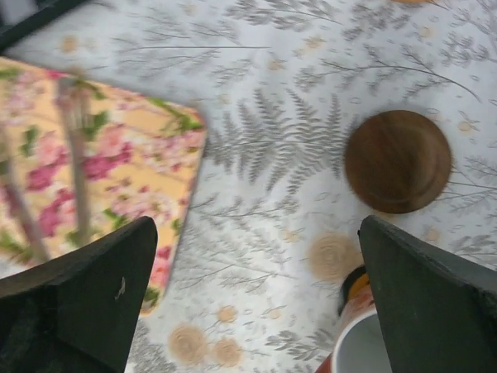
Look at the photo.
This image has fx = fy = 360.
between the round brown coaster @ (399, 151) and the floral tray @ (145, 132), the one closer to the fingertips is the round brown coaster.
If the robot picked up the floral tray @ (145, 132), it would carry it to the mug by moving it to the right in the frame.
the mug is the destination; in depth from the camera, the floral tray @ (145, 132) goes closer
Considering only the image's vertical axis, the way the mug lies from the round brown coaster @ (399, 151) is down.
